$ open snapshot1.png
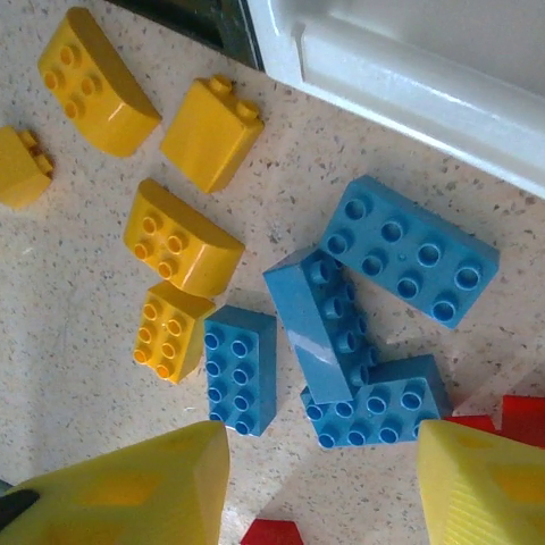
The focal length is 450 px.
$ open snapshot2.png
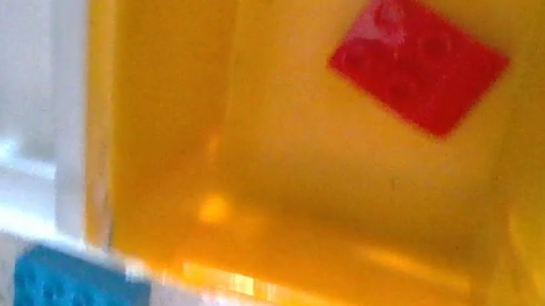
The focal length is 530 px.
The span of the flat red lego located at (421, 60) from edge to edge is 32 mm.
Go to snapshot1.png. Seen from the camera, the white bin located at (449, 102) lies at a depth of 125 mm.
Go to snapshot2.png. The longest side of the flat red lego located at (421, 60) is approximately 46 mm.
